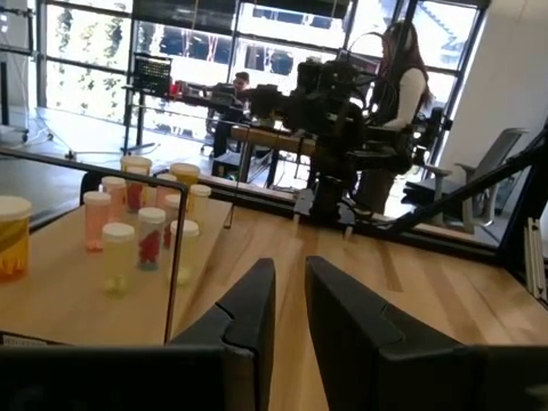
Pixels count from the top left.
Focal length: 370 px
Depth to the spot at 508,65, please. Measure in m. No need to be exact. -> 3.7 m
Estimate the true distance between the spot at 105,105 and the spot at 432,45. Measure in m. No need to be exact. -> 3.6 m
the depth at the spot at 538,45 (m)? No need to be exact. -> 3.6 m
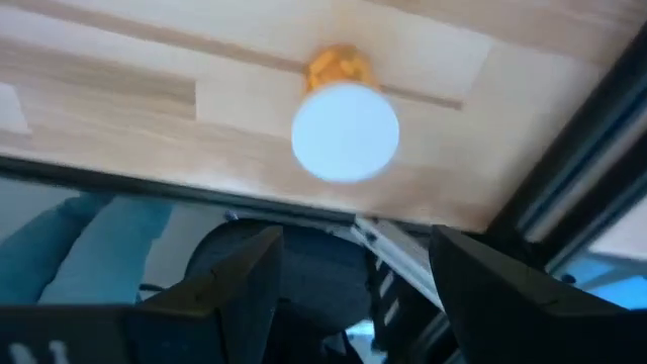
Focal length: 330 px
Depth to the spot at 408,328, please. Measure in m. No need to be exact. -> 0.4 m
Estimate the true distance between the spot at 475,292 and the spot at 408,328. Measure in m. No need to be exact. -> 0.3 m
